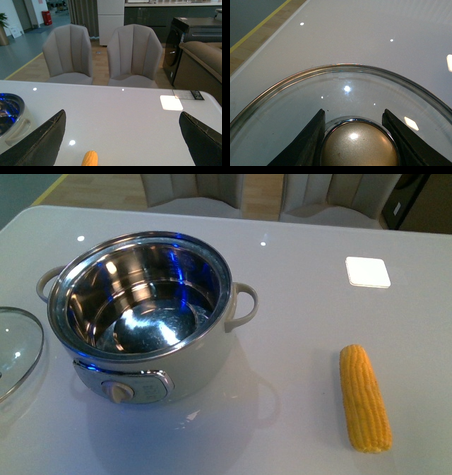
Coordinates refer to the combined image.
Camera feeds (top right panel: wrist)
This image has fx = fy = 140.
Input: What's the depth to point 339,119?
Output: about 8.5 centimeters
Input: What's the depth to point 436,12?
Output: about 29.7 centimeters
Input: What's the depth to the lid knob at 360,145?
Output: about 7.3 centimeters
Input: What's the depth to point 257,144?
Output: about 14.3 centimeters
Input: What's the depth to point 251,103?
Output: about 15.1 centimeters
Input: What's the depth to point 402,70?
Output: about 20.2 centimeters
